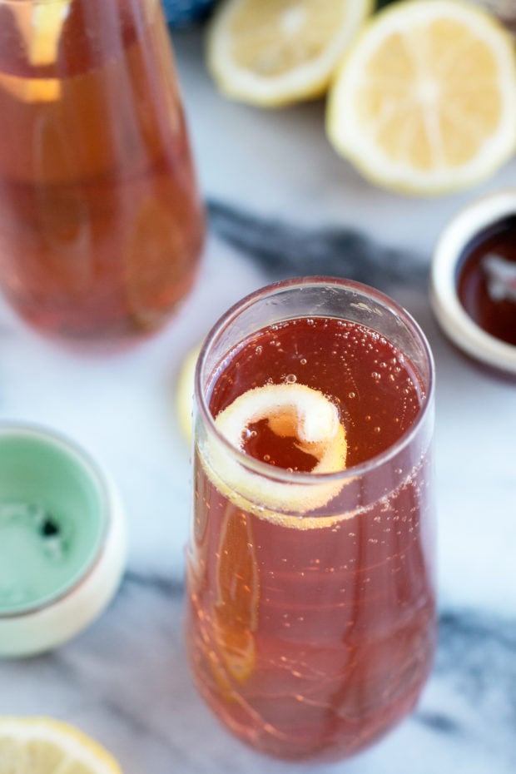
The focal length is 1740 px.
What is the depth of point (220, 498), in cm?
40.7
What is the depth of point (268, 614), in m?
0.421
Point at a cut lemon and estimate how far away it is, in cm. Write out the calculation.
Location: (186, 391)
Endpoints: (185, 437), (191, 349)
Size in the image = sqrt((191 - 185)^2 + (437 - 349)^2) = 88 px
Real size ≈ 2.8 cm
Distance from the camera = focal length * real size / size in the image = 1740 * 2.8 / 88 = 55.4 cm
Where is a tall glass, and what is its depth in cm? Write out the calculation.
Location: (310, 531)
Endpoints: (306, 757), (320, 278)
Size in the image = sqrt((320 - 306)^2 + (757 - 278)^2) = 479 px
Real size ≈ 11.6 cm
Distance from the camera = focal length * real size / size in the image = 1740 * 11.6 / 479 = 42.1 cm
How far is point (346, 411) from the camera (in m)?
0.417
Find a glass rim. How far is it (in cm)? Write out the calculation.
Location: (302, 475)
Endpoints: (194, 385), (434, 380)
Size in the image = sqrt((434 - 194)^2 + (385 - 380)^2) = 240 px
Real size ≈ 5.4 cm
Distance from the camera = focal length * real size / size in the image = 1740 * 5.4 / 240 = 39.1 cm
